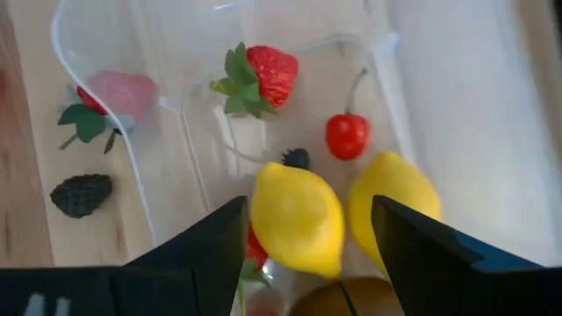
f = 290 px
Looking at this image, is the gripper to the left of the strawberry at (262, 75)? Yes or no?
No.
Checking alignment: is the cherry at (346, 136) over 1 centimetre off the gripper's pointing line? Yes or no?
Yes.
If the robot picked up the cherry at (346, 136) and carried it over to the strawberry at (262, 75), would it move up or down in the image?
up
